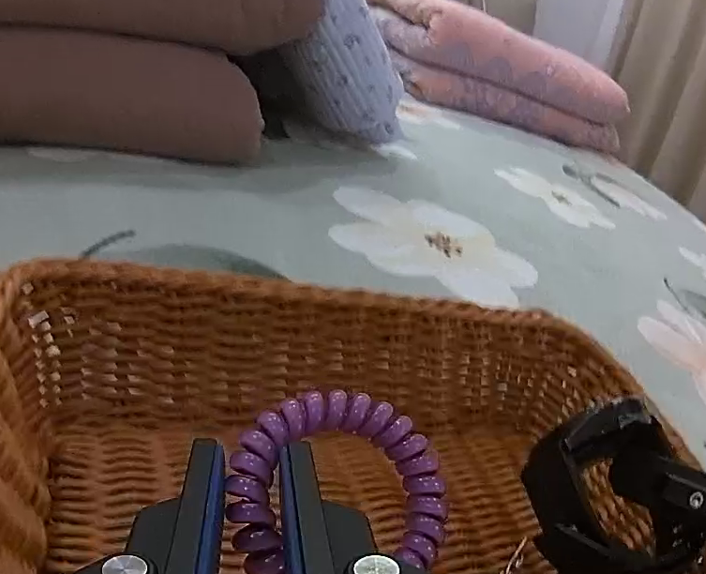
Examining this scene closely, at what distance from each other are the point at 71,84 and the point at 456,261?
0.35 m

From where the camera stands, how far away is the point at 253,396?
0.24 metres

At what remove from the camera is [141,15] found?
434 millimetres

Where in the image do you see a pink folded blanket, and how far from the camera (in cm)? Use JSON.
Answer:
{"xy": [503, 69], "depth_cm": 116.3}

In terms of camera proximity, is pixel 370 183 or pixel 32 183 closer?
pixel 32 183

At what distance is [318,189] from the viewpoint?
532 mm

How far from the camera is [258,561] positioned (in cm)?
10.8

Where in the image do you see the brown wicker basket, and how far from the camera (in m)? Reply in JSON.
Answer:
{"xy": [7, 407], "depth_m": 0.158}

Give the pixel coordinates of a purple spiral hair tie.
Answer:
(377, 426)

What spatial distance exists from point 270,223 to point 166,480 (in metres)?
0.27

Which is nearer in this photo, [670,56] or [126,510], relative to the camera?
[126,510]

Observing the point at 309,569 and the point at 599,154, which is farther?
the point at 599,154

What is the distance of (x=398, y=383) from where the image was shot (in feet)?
0.86

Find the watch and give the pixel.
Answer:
[611,510]

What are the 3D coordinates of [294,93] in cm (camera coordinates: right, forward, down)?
(-6.3, 64.8, -22.6)

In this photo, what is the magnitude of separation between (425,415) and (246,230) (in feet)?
0.70

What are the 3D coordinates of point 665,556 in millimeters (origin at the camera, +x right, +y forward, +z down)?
(107, 156, 86)

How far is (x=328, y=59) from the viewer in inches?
22.37

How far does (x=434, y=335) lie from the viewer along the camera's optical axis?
26.5 cm

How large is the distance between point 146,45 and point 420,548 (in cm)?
47.1

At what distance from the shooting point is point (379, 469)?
0.783ft
